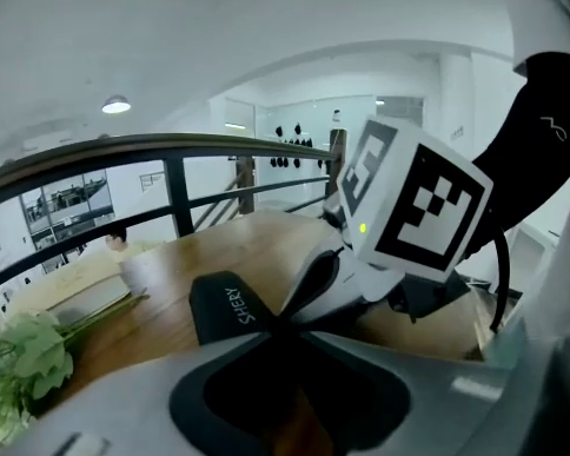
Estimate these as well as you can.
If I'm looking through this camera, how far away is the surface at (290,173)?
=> approximately 4.177 meters
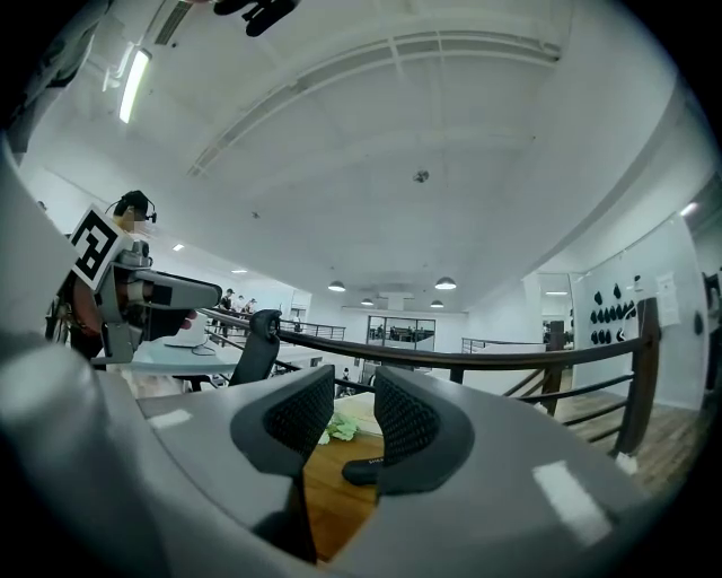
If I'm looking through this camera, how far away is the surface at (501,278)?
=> approximately 2.924 meters
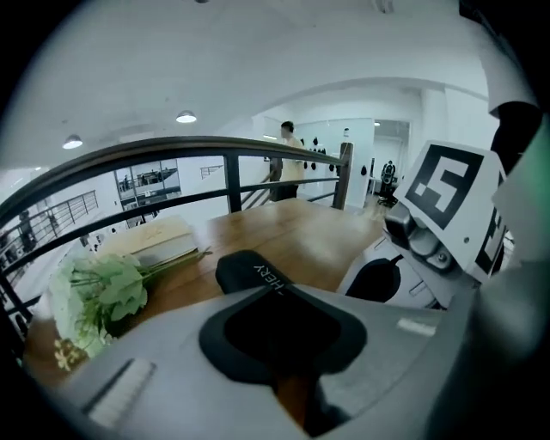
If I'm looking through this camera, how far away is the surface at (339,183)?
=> approximately 1.545 meters
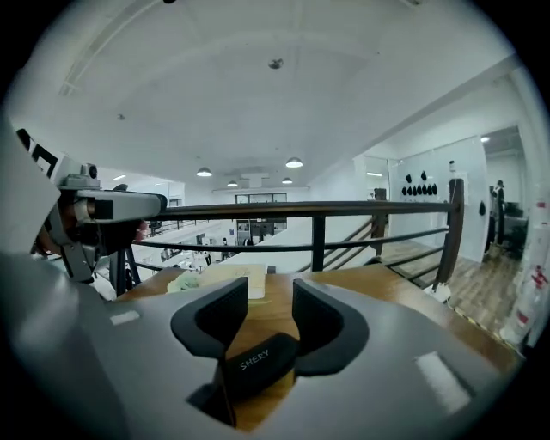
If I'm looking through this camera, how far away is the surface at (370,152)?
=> approximately 2.819 meters
